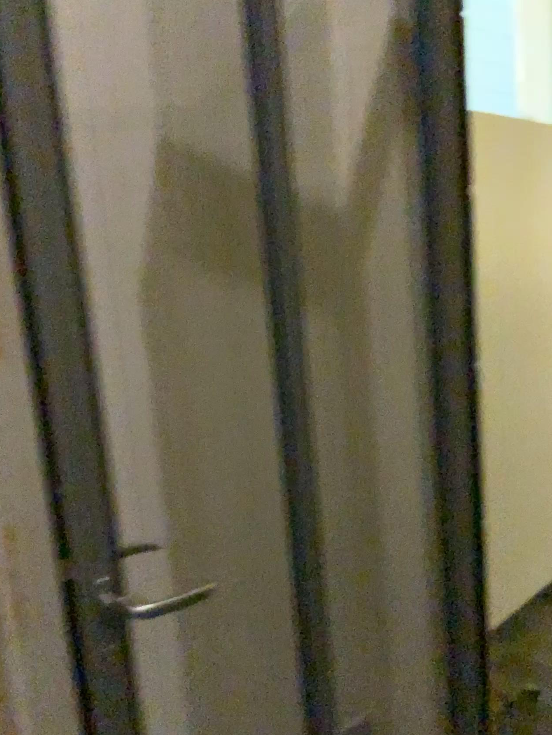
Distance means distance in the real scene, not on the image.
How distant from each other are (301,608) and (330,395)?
52 centimetres

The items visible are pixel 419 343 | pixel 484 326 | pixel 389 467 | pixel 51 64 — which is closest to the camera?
pixel 51 64

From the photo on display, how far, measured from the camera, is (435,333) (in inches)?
55.4

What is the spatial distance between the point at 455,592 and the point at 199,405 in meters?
0.67

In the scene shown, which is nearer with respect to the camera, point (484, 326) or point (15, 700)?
point (15, 700)

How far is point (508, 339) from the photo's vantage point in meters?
2.56

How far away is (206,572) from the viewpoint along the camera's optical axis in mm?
1425

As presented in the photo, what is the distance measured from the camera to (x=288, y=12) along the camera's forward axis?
4.88ft

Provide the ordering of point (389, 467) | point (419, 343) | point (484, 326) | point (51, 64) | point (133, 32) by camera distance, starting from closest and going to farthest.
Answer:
point (51, 64) < point (133, 32) < point (419, 343) < point (389, 467) < point (484, 326)

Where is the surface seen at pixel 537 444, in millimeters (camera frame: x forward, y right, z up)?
(2604, 961, -285)

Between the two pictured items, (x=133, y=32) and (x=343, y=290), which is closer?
(x=133, y=32)

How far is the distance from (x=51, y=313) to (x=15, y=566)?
0.74m

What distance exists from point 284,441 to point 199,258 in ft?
1.33

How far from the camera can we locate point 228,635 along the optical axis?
58.1 inches

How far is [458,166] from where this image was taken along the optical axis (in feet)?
4.83

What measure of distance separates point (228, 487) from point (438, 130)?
81cm

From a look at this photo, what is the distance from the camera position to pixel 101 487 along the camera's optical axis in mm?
1038

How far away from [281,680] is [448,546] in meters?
0.50

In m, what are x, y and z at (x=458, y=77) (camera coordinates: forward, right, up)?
(1.47, 0.37, 0.60)

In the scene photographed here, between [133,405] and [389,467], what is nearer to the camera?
[133,405]

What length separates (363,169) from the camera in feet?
5.02

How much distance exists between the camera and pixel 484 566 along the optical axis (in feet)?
8.58

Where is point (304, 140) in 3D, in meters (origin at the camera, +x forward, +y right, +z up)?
(1.54, 0.06, 0.49)
